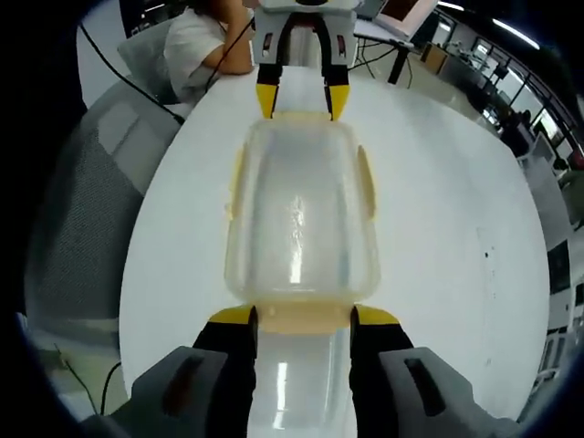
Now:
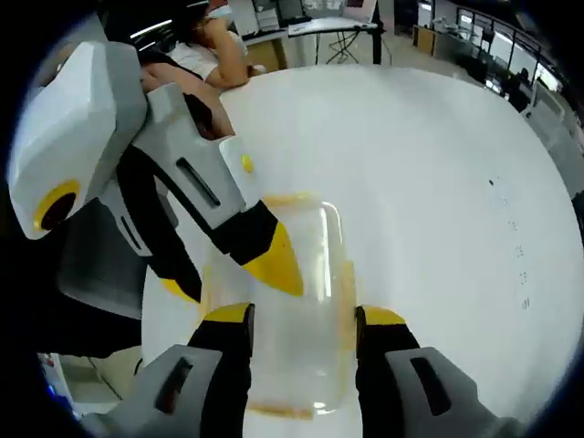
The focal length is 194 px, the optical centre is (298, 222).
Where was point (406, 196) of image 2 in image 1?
[412, 270]
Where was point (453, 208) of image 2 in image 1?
[449, 282]
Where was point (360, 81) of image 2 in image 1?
[379, 105]
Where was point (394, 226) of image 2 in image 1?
[396, 303]
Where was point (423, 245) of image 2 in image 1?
[417, 321]
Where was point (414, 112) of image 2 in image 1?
[431, 160]
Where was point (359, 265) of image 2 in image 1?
hidden
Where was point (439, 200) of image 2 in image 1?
[439, 274]
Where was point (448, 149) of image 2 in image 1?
[457, 212]
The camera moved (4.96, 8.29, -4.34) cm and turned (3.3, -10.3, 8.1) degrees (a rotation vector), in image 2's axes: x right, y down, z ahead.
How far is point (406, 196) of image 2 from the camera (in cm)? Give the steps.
Match in image 1: (412, 270)
Lens distortion: too large to triangulate
Estimated depth ≈ 22.3 cm
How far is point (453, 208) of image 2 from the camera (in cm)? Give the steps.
Match in image 1: (449, 282)
Lens distortion: too large to triangulate
Estimated depth ≈ 20.2 cm
